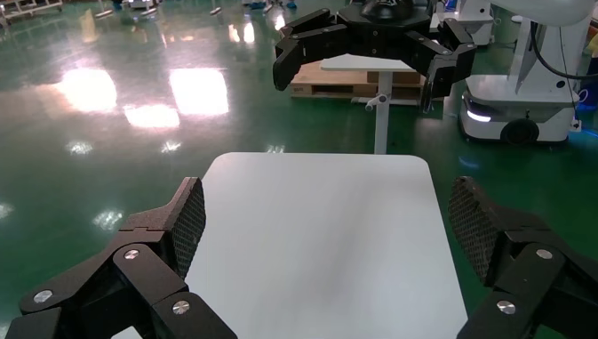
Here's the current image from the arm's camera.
Which is at less depth: the point at [556, 85] or the point at [224, 290]? Answer: the point at [224, 290]
Which is at less depth: the point at [553, 118] or the point at [43, 269]? Answer: the point at [43, 269]
Which is at less depth: the point at [22, 225] or the point at [1, 300]? Answer: the point at [1, 300]
Checking: how far is the point at [1, 300] from the point at [240, 273]? Answer: 1.31 m
depth of the point at [240, 273] Answer: 0.64 m
How far are the point at [556, 85] and the point at [553, 118] from each other? Answer: 0.22 m
Next, the distance between the point at [43, 269] and the point at [22, 225]. Answer: 0.34 m
